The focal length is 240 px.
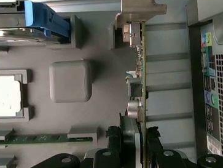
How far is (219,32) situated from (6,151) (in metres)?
0.30

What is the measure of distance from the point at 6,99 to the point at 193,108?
23.2 centimetres

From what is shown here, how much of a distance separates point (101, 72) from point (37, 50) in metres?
0.09

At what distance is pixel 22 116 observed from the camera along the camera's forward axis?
0.31m

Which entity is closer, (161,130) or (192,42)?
(192,42)

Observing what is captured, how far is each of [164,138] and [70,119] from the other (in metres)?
0.12

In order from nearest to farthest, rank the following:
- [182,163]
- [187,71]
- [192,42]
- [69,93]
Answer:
[182,163] < [69,93] < [192,42] < [187,71]

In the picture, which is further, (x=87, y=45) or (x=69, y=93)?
(x=87, y=45)

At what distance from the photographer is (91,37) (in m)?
0.31

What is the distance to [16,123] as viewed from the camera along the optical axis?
1.054 ft

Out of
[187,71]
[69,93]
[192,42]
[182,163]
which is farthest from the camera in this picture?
[187,71]

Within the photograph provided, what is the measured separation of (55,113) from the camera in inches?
12.62

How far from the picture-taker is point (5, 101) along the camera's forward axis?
30.3 cm

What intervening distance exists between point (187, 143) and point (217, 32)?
154 mm

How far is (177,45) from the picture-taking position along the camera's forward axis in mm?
312

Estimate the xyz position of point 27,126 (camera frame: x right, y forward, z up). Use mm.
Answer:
(-108, 323, -55)

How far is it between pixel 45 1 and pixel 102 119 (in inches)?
6.71

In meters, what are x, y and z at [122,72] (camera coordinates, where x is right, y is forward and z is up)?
(0.014, 0.313, 0.015)

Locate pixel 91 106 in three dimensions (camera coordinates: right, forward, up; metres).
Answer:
(-0.025, 0.319, -0.028)

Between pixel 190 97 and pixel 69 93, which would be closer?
pixel 69 93

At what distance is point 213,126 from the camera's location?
282 mm

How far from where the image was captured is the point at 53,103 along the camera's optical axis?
0.32 meters

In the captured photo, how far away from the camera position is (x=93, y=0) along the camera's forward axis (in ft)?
1.01
